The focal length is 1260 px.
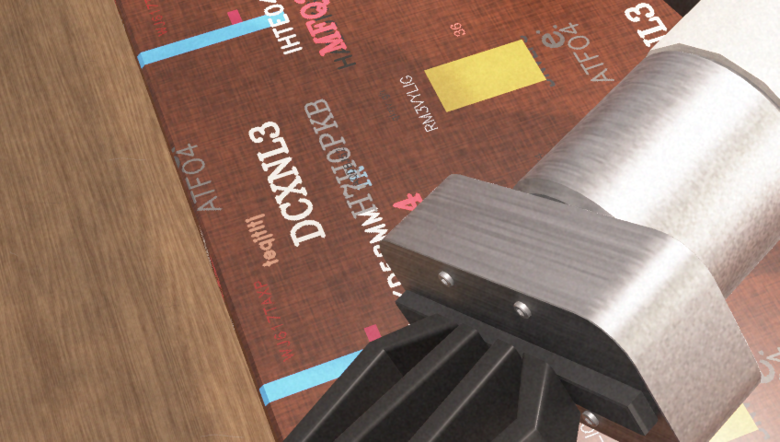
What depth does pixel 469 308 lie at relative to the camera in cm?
35.6

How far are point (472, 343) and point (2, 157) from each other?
1.301 m

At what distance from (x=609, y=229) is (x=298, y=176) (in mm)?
263

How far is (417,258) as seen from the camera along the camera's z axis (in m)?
0.359

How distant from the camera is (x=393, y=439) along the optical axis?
339 millimetres

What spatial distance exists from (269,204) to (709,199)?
0.850ft

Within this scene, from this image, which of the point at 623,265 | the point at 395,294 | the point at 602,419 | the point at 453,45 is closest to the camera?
the point at 623,265

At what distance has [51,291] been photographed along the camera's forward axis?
1431 mm

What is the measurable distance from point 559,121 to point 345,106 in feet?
0.323

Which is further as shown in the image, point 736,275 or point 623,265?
point 736,275

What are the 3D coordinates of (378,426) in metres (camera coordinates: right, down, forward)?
(-0.003, 0.055, 0.336)

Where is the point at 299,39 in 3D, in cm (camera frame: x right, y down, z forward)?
(-4.4, -8.7, 60.8)

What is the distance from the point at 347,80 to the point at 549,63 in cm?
9.5

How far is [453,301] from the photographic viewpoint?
36.2cm

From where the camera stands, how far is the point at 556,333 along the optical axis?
31.9 cm

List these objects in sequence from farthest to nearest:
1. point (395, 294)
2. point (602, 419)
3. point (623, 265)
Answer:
point (395, 294)
point (602, 419)
point (623, 265)

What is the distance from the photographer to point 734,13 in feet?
1.180

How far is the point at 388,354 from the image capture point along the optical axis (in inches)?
14.21

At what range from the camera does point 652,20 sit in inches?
23.90

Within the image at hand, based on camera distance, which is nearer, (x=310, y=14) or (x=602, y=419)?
(x=602, y=419)

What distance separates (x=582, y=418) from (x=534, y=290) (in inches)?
2.15

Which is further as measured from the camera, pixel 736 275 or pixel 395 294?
pixel 395 294

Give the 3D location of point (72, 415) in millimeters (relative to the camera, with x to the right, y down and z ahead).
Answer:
(-337, 207, 1343)
